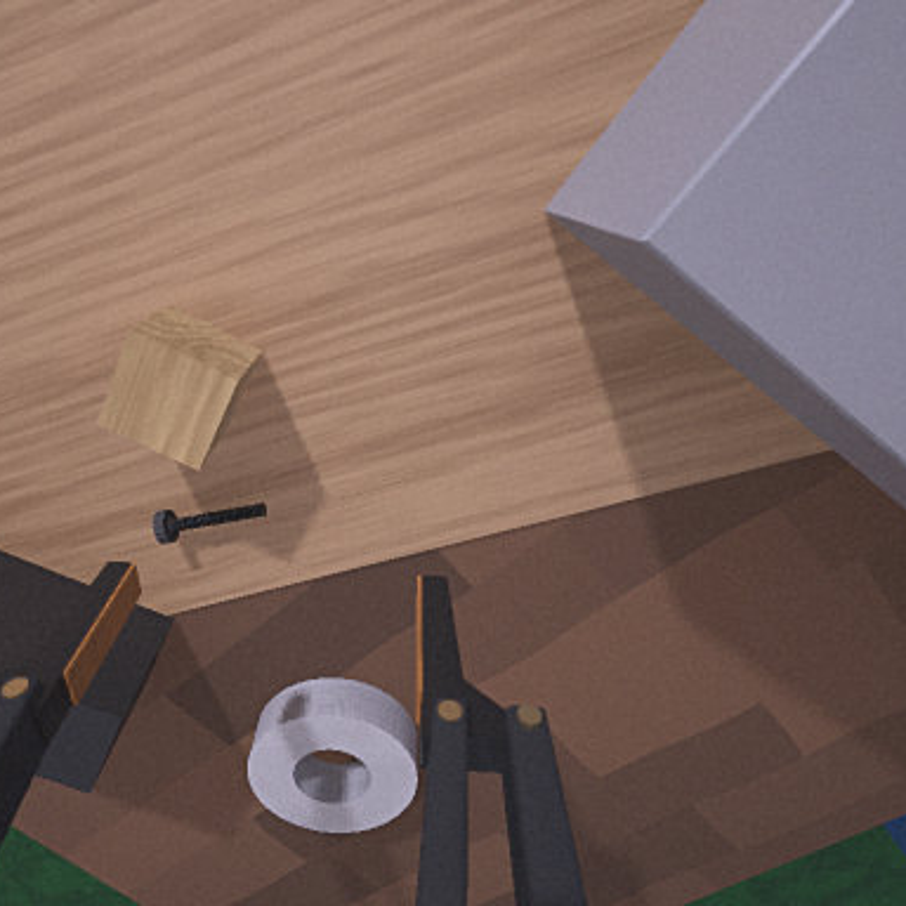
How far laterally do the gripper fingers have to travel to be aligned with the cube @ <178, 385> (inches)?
left: 1.2 in
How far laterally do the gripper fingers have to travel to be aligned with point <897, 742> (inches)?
right: 9.4 in
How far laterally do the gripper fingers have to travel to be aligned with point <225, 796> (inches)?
left: 1.9 in
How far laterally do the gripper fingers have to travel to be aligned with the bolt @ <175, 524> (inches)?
left: 1.9 in
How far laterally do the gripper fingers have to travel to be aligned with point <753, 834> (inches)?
right: 7.7 in
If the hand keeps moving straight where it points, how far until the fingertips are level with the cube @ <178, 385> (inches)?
about 1.2 in
